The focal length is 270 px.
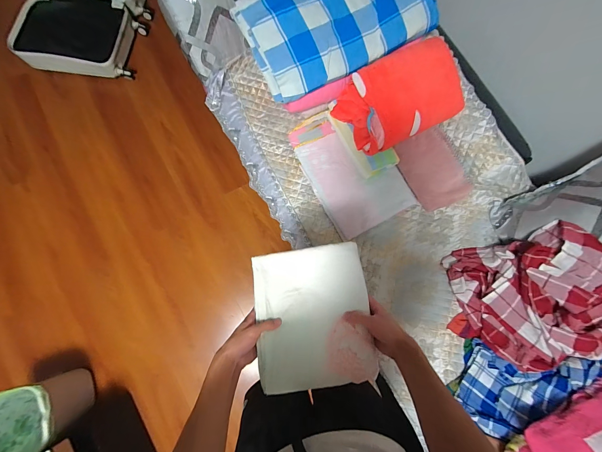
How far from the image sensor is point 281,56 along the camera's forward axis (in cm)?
82.8

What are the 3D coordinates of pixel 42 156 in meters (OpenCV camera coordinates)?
(-1.329, -0.356, 1.378)

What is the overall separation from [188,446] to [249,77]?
116.4cm

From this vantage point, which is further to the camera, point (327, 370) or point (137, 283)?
point (137, 283)

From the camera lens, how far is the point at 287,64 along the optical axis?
0.829 metres

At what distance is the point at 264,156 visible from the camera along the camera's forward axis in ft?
3.430

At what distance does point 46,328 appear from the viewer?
1.248 meters

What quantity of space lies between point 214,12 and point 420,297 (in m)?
1.206

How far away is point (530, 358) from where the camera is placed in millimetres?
791

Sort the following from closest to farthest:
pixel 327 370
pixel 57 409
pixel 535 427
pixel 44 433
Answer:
pixel 327 370 → pixel 535 427 → pixel 44 433 → pixel 57 409

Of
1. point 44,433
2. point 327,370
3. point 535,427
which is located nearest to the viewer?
point 327,370

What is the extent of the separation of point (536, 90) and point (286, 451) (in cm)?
132.5

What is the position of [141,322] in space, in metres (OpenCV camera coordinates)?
(-0.754, 0.454, 1.266)

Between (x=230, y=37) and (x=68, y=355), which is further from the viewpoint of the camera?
(x=68, y=355)

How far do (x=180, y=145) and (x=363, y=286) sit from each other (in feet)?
4.161

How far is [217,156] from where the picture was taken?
1413 mm

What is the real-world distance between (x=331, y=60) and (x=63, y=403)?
1652mm

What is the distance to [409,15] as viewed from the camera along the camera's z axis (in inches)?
33.22

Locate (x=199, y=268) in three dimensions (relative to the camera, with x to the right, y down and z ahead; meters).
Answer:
(-0.509, 0.214, 1.347)

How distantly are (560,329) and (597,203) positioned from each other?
0.362m

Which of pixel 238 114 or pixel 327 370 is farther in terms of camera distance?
pixel 238 114

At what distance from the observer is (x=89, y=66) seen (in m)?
1.430

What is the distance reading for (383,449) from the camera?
1.537ft
